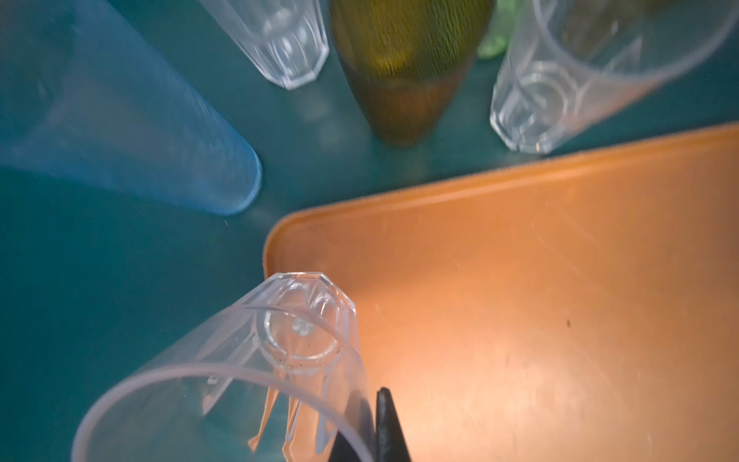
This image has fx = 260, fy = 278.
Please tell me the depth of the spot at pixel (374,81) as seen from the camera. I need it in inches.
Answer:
5 inches
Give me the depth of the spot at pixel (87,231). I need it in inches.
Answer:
10 inches
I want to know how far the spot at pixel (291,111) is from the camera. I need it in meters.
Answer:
0.23 meters
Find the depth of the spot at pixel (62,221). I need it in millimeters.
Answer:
258 millimeters
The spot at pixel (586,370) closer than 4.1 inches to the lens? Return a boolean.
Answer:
False
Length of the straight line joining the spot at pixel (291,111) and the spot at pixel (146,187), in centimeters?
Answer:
13 centimeters
